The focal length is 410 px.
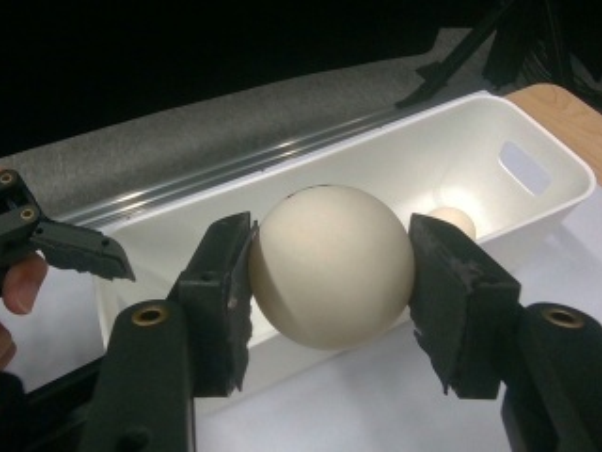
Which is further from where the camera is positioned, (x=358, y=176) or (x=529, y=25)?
(x=529, y=25)

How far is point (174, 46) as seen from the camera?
3.514 feet

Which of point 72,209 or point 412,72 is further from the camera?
point 412,72

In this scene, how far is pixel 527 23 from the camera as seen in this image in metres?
1.266

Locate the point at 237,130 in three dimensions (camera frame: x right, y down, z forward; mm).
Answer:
(-206, -310, 1330)

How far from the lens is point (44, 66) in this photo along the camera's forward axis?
3.238 feet

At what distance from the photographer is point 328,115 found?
1.359m

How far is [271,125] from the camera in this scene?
134.5 cm

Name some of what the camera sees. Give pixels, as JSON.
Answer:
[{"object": "smaller ball", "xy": [454, 221]}, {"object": "smooth cream ball", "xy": [332, 266]}]

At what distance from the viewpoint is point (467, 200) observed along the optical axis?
33.3 cm

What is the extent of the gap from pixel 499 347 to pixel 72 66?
3.938 ft

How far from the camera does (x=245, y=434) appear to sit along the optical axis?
25.2cm

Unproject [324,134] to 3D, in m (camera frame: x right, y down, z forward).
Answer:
(0.076, -0.299, 1.344)

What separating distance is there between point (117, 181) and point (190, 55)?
0.449 metres

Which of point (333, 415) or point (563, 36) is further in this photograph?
point (563, 36)

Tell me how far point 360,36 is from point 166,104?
62.1 cm

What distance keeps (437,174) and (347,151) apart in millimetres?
108

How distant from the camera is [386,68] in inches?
57.63
